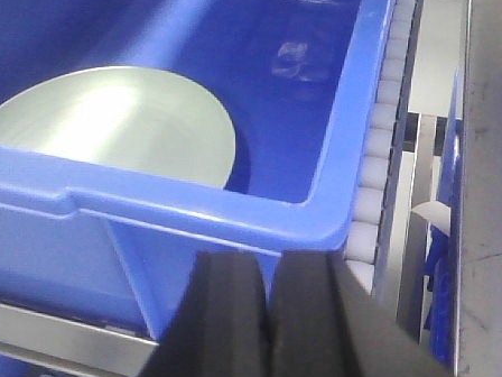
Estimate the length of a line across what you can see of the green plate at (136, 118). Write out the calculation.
Actual span ≈ 19.9 cm
Edge pixels: (16, 95), (235, 138)
Apparent span = sqrt((235 - 16)^2 + (138 - 95)^2) = 223 px
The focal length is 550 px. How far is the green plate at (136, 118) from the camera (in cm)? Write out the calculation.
Depth = focal length * actual span / apparent span = 550 * 19.9 / 223 = 49.1 cm
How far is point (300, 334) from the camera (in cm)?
8.7
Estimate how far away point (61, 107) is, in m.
0.50
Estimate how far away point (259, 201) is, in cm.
22.7
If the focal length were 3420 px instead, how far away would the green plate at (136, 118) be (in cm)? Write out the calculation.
Depth = focal length * actual span / apparent span = 3420 * 19.9 / 223 = 305.2 cm
